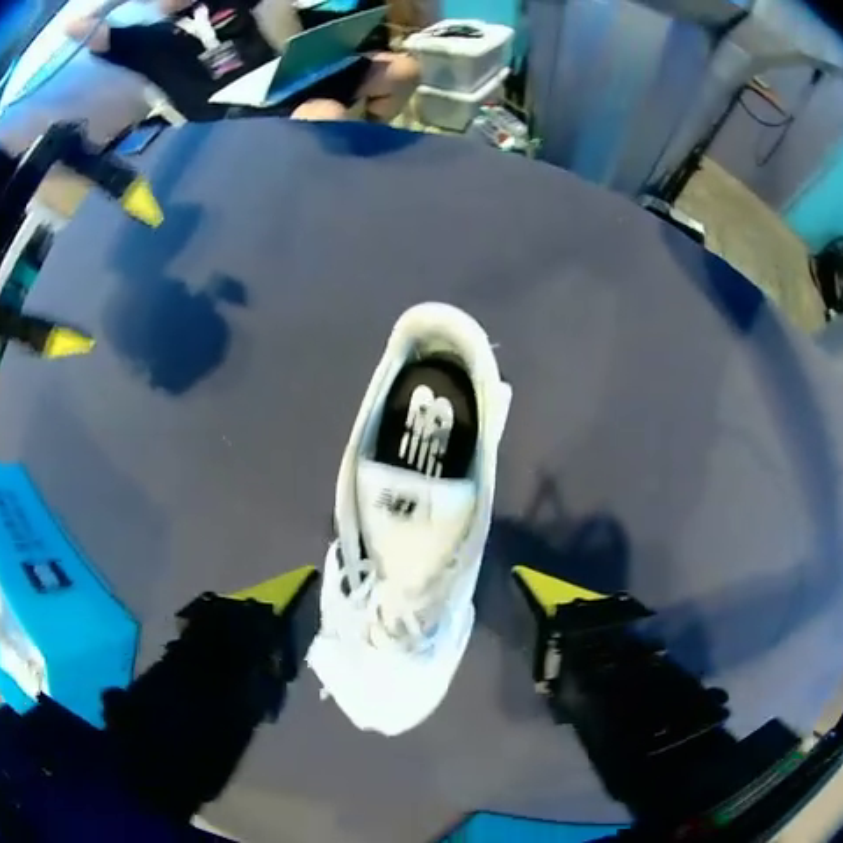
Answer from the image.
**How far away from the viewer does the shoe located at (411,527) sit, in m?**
0.170 m from the camera.

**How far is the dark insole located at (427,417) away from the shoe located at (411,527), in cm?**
approx 8.6 cm

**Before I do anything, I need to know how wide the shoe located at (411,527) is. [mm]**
I'd say 77 mm.

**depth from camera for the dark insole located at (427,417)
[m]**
Roughly 0.237 m from the viewpoint.

